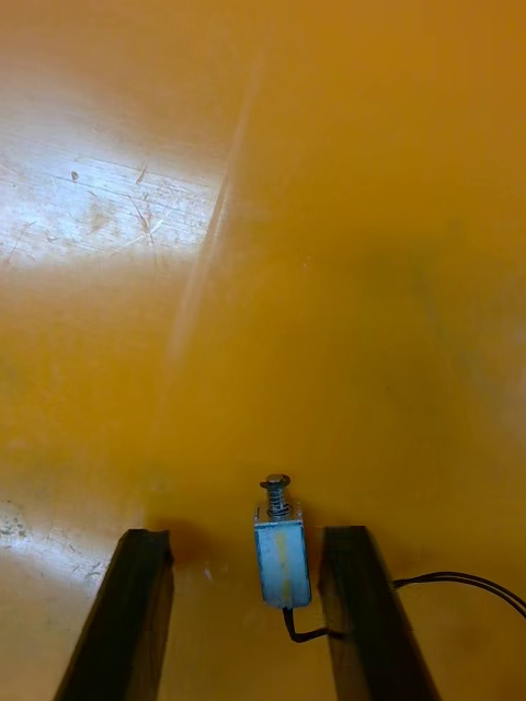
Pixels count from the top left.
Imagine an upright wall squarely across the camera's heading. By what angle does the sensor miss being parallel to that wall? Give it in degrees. 82°
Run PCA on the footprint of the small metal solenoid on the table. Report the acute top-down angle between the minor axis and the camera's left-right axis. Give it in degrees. 6°
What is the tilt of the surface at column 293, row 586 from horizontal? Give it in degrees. 2°
